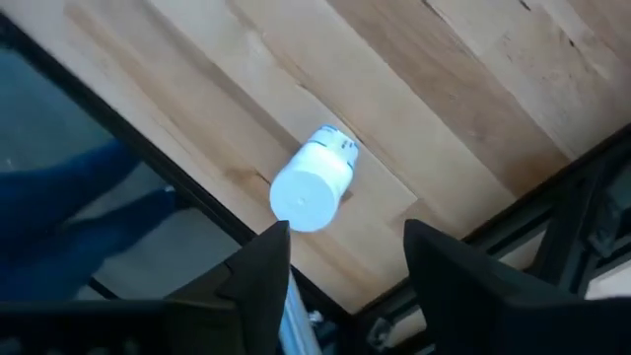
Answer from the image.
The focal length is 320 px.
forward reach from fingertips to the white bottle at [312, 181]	0.068 m.
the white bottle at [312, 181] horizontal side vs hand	Left.
